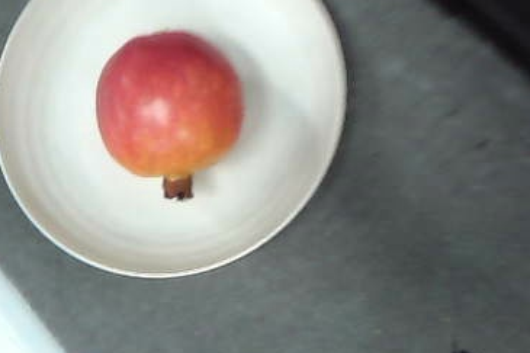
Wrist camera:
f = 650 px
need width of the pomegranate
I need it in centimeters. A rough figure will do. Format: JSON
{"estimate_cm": 7}
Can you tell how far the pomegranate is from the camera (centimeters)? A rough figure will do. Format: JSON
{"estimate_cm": 32}
